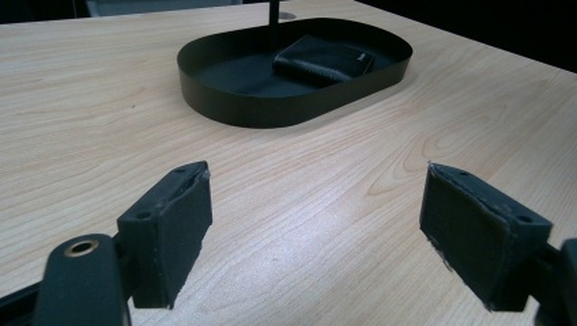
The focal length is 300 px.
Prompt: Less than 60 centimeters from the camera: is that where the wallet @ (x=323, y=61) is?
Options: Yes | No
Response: Yes

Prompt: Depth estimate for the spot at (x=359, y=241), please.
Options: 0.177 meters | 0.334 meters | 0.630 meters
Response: 0.177 meters

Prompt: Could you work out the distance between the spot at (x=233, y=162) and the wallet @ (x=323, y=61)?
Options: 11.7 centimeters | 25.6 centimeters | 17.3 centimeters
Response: 17.3 centimeters

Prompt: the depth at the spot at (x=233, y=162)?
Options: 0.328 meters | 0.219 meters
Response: 0.219 meters

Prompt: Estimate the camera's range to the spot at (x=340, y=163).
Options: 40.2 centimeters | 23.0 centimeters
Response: 23.0 centimeters

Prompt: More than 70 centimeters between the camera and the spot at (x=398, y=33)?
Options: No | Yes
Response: No

